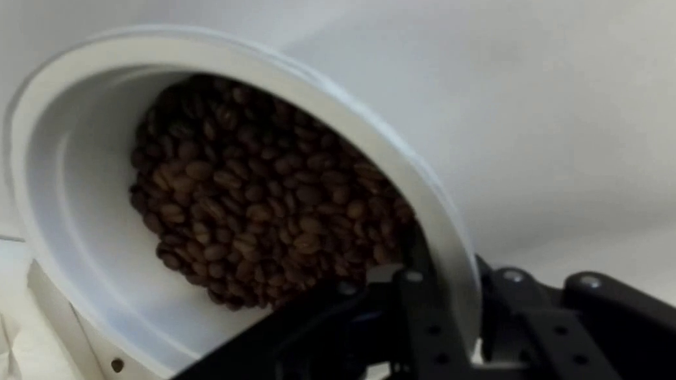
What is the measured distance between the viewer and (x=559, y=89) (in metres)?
0.150

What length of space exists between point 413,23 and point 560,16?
0.139 feet

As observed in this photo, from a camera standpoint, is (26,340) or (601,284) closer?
(601,284)

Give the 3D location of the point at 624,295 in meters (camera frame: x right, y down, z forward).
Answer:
(0.070, 0.026, 0.115)

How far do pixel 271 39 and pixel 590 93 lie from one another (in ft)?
0.345

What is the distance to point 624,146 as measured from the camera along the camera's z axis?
15.4 centimetres

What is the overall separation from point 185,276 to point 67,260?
46 mm

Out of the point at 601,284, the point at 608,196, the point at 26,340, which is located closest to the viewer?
the point at 601,284

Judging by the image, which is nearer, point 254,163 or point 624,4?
point 624,4

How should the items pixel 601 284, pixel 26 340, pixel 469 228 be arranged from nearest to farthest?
1. pixel 601 284
2. pixel 469 228
3. pixel 26 340

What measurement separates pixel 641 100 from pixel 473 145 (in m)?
0.051

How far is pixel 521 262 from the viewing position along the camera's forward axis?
18.8 centimetres

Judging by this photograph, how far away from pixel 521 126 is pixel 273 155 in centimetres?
8.6

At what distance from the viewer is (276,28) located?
0.163 meters

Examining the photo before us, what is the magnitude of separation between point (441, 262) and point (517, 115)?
6.0cm

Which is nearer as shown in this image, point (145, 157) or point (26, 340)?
point (145, 157)

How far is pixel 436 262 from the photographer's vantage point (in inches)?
5.21

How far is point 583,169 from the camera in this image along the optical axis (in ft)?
0.530

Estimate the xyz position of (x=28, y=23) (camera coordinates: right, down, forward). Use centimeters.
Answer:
(-11.9, -6.4, 18.6)

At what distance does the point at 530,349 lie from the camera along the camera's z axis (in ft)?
0.312

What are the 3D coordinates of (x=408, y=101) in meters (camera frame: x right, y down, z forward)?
(0.024, -0.030, 0.164)

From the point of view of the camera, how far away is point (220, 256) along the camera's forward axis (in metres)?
0.200

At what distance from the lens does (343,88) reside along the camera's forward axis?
0.550 feet
